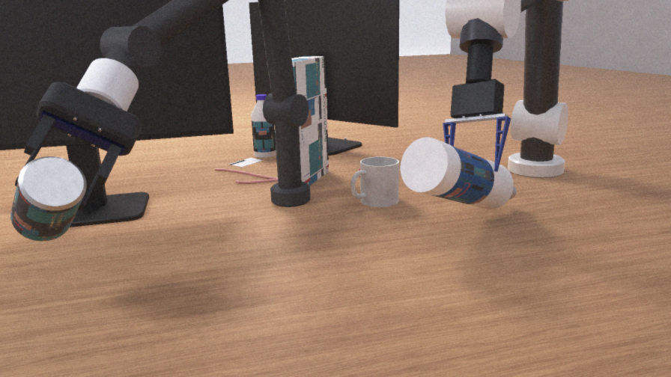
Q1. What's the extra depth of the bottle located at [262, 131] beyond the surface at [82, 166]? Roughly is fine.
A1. Approximately 17 inches

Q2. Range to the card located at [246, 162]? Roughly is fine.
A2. Approximately 58 inches

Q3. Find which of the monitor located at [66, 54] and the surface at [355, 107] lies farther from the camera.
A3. The surface at [355, 107]

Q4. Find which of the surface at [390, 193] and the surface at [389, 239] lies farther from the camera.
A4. The surface at [390, 193]

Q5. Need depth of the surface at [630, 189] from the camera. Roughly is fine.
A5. Approximately 45 inches

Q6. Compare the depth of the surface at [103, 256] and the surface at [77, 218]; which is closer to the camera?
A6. The surface at [103, 256]

